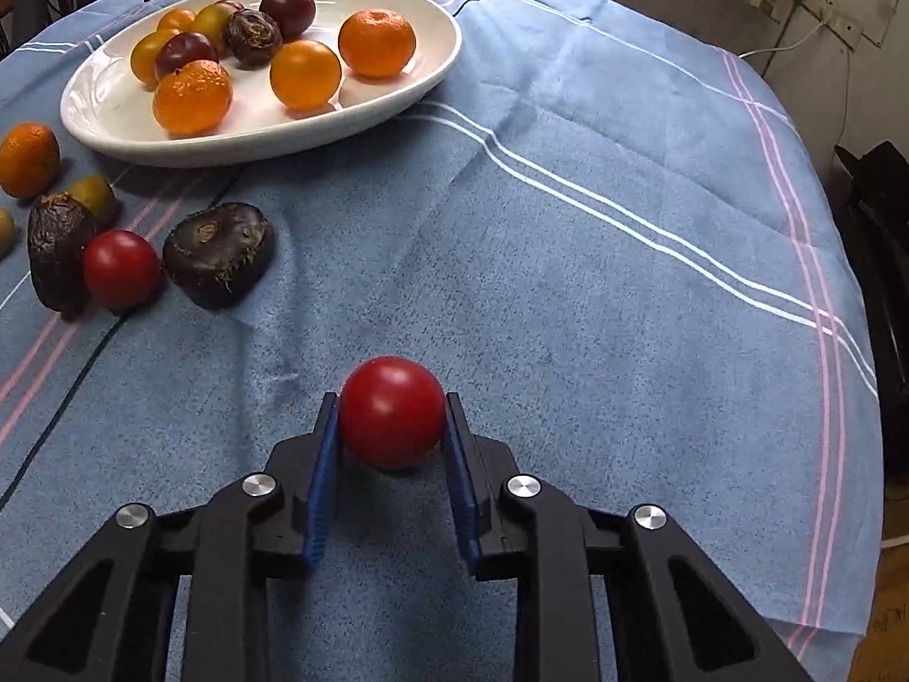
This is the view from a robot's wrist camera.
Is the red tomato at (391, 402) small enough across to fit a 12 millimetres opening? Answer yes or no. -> no
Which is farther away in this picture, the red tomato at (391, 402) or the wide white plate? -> the wide white plate
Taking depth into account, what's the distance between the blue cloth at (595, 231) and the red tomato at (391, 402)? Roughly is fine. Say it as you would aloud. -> one hundred thirty-four millimetres
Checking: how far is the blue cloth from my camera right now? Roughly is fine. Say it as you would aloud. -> one hundred eighty-one millimetres
